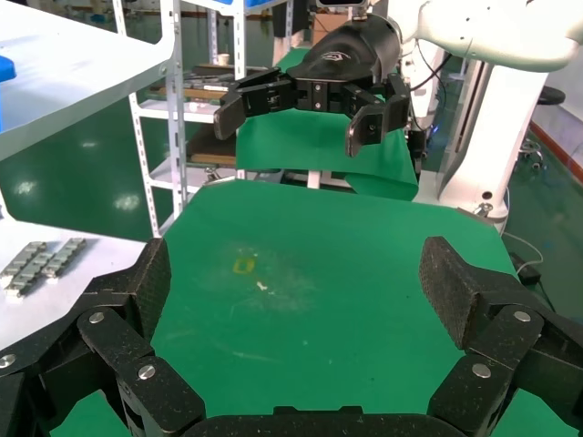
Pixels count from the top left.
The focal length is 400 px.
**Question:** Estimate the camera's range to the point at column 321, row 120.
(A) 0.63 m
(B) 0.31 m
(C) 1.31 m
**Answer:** C

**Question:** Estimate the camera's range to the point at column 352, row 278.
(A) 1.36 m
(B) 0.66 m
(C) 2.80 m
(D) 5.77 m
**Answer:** B

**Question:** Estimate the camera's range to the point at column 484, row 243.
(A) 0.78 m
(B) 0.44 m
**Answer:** A

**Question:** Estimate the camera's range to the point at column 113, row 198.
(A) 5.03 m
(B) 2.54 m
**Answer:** B

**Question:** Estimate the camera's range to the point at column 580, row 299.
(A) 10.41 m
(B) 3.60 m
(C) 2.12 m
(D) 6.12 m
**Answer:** C

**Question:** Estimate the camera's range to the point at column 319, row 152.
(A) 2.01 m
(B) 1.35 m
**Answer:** B

